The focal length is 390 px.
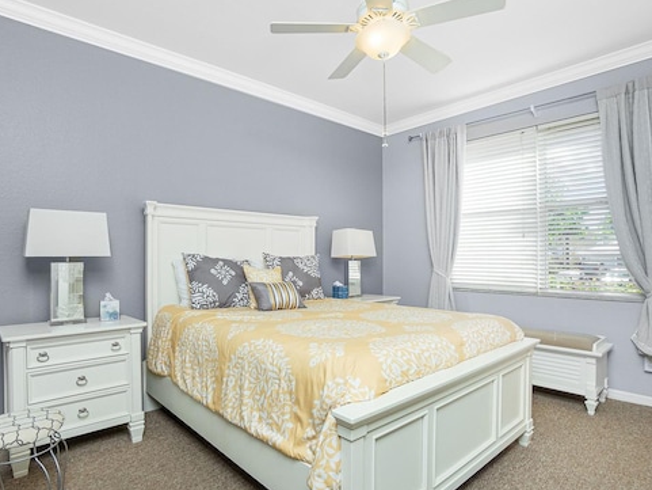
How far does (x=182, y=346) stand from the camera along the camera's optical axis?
7.90ft

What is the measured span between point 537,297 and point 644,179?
127cm

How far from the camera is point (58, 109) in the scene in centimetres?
266

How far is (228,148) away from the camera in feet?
11.7

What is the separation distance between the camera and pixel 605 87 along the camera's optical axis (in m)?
3.37

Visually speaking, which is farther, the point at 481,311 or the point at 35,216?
the point at 481,311

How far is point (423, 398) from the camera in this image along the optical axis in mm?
1564

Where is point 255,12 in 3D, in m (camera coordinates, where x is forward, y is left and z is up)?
(2.69, 0.48, 1.57)

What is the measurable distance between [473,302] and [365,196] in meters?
1.76

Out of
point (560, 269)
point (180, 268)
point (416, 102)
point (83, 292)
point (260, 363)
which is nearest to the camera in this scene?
point (260, 363)

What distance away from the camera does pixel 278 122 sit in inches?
155

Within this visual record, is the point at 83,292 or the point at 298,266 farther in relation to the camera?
the point at 298,266

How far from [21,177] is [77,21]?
3.84ft

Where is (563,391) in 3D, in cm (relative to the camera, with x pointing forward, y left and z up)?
(321, -197, -122)

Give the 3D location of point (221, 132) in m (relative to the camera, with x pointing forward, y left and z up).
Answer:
(3.52, 0.95, 1.01)

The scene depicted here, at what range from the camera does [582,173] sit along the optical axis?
11.5 feet

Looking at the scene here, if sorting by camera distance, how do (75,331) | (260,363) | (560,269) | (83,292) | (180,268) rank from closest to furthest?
(260,363) < (75,331) < (83,292) < (180,268) < (560,269)

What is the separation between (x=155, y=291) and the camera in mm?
2940

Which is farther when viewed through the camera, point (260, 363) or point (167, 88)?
point (167, 88)

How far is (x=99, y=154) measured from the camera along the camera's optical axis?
111 inches

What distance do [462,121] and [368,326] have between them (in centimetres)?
313

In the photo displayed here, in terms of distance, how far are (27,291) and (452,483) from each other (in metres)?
2.75

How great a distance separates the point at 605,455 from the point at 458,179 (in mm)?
2760
